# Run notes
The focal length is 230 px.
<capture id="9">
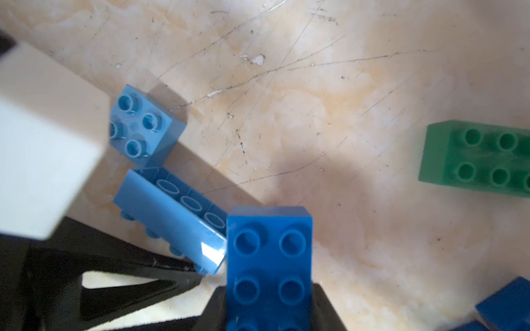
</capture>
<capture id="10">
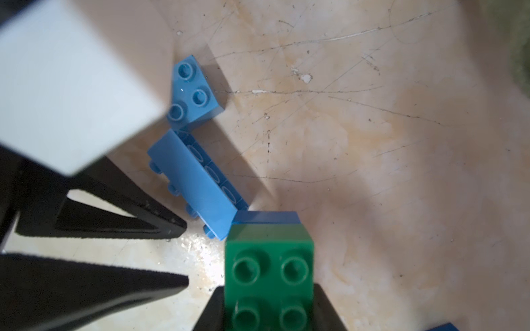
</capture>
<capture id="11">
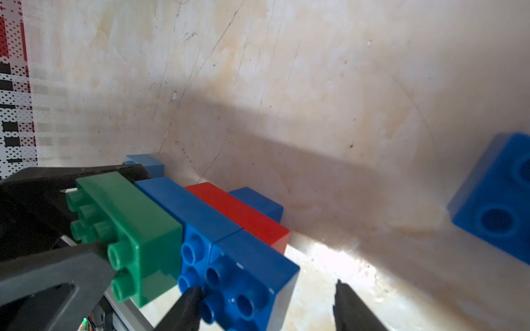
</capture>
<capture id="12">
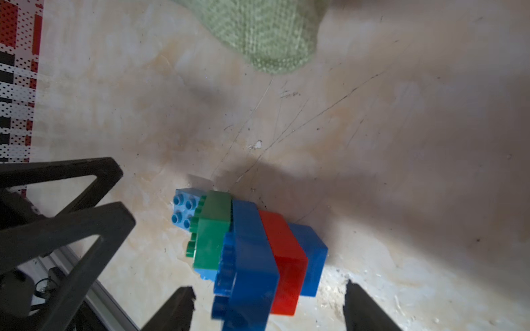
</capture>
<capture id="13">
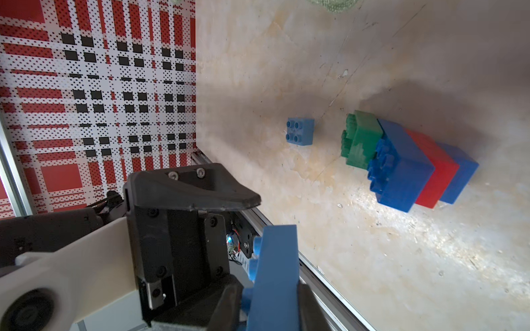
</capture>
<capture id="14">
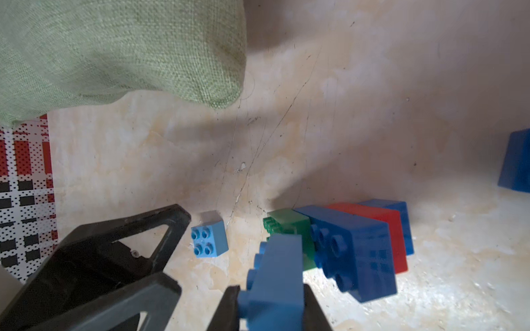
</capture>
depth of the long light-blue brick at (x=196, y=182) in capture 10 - 129 millimeters.
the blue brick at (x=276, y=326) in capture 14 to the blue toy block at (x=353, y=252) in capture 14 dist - 56 millimeters.
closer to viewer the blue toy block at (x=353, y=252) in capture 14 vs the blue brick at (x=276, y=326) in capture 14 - The blue brick.
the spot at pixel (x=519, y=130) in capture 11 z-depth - 81 millimeters.
